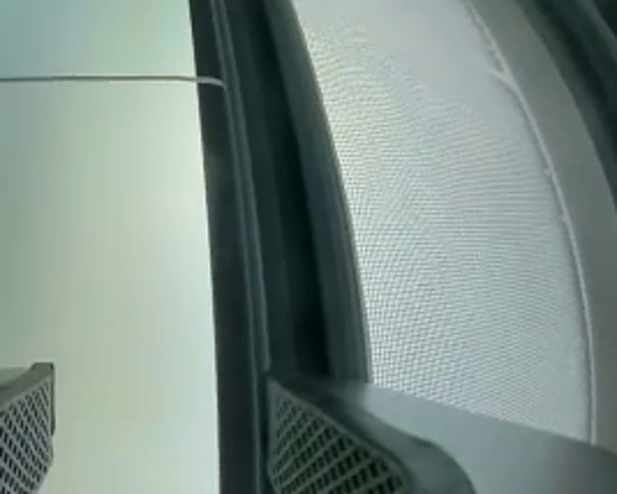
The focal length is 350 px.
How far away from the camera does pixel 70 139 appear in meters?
0.157

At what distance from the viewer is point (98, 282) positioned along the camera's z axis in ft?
0.497

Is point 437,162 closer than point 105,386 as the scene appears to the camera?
No

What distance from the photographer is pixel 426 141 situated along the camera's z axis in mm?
272

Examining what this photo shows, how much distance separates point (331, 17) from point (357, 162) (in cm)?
13.7

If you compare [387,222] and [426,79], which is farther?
[426,79]

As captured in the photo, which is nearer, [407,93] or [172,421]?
[172,421]

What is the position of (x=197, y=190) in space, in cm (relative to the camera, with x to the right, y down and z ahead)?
(-5.9, -3.1, 18.5)

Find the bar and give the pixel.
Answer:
(220,206)

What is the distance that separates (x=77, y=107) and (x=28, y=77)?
4.3 centimetres

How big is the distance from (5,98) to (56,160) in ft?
0.195

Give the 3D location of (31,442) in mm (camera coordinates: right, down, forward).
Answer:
(-70, 59, 71)

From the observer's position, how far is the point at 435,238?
0.252 meters

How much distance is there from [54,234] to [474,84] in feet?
1.216

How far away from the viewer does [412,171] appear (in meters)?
0.258

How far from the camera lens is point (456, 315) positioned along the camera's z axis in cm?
24.6

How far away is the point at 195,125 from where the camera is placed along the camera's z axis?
7.58 inches

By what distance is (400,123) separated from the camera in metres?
0.265
